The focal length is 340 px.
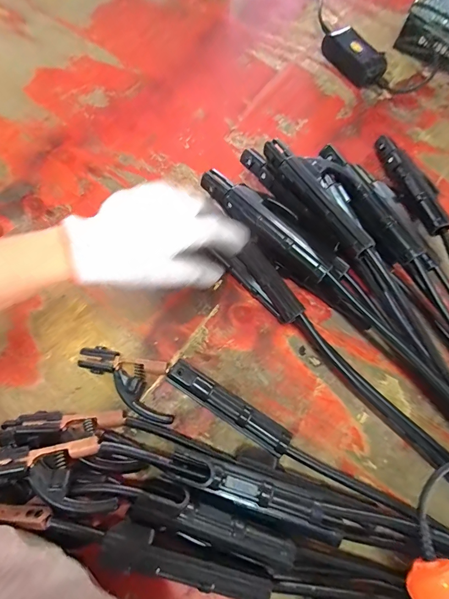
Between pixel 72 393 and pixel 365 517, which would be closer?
pixel 365 517

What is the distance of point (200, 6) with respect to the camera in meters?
0.74

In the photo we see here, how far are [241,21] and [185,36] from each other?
12.9 cm

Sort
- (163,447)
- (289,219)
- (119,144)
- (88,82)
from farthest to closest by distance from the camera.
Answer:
(88,82) → (119,144) → (289,219) → (163,447)

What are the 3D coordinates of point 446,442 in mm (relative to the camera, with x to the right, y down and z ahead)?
(267, 172, 407)

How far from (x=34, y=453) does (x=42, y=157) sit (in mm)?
450

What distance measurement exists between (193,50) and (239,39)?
4.01 inches

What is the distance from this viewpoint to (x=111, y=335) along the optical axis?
0.43 m

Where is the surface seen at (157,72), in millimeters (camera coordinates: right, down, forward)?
(-129, -432, 646)

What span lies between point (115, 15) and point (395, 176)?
0.67 m

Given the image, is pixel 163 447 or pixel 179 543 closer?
pixel 179 543

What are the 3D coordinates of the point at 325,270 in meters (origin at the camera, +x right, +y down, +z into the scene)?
(0.117, -0.033, 0.391)

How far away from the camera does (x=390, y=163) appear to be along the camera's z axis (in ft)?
1.76

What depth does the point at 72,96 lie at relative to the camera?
61.0cm

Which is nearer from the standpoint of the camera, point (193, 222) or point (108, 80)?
point (193, 222)

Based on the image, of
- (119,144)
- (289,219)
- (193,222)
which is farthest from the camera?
(119,144)

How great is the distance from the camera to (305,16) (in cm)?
72.5

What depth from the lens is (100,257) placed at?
0.945 feet

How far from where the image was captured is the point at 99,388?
41.1 centimetres

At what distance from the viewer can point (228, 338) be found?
0.44 metres

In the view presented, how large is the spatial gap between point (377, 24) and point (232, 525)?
0.98 metres

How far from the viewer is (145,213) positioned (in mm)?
314

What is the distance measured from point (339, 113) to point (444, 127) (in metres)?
0.20
